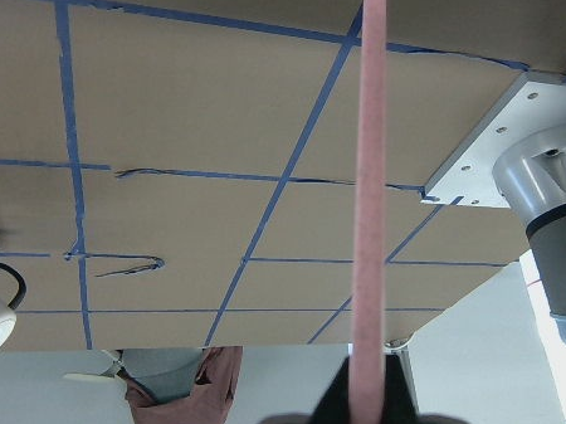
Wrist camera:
> What's nearer the camera in this picture, the surface at (x=303, y=264) or the chopstick at pixel (x=369, y=190)?
The chopstick at pixel (x=369, y=190)
> Need depth of the surface at (x=221, y=195) from the camera. Report lengths in metres.
Approx. 0.743 meters
> Which sits further from the lens, the surface at (x=191, y=308) or the surface at (x=64, y=6)?
The surface at (x=191, y=308)
> Please estimate how far the chopstick at pixel (x=369, y=190) lies from the surface at (x=64, y=6). Report lengths in metres.
Approx. 0.397 meters
> Going by depth from the camera, is the surface at (x=229, y=399) the nearer one relative to the surface at (x=420, y=238)? True or false?
False
